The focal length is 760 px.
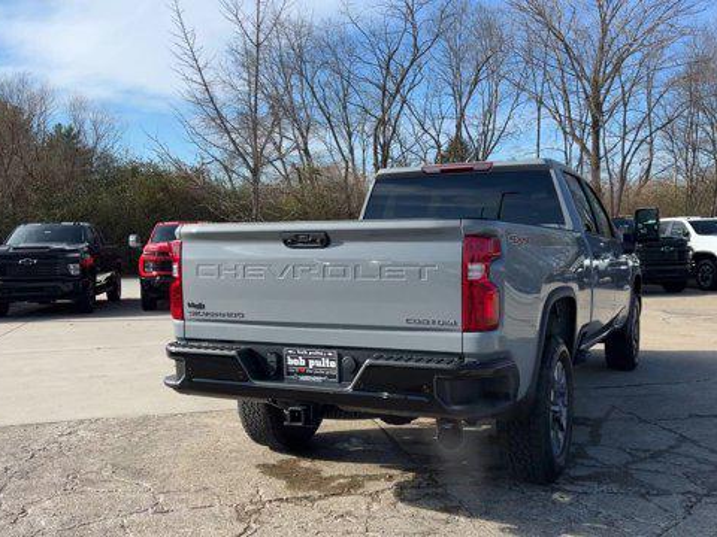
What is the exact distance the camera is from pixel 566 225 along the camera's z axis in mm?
5748

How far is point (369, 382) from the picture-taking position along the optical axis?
13.0 ft

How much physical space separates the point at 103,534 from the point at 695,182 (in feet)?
105

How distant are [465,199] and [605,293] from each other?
1.59 m

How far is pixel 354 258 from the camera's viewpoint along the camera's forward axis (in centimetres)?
405

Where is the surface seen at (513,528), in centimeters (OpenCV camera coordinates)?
(82, 138, 399)

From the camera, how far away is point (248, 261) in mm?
4388

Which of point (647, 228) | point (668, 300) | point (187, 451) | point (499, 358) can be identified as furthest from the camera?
point (668, 300)

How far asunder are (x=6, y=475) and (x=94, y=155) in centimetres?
3423

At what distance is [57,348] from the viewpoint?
10671 mm

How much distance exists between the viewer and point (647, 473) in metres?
4.80

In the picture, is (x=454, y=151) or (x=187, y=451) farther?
(x=454, y=151)

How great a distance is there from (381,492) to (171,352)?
1.52m

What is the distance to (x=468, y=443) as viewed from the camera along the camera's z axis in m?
5.63

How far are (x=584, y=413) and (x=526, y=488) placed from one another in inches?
79.7

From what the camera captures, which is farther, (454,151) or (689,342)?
(454,151)

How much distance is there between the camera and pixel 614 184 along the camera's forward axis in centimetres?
2923

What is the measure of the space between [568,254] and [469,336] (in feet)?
5.56

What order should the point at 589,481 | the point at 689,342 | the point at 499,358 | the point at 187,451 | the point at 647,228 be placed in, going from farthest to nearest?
the point at 689,342, the point at 647,228, the point at 187,451, the point at 589,481, the point at 499,358

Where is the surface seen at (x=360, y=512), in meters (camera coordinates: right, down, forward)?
(0.01, 1.37, 4.27)

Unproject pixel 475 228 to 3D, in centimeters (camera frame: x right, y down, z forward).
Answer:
(58, -20, 375)

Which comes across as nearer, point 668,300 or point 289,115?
point 668,300

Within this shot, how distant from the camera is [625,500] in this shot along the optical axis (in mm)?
4335
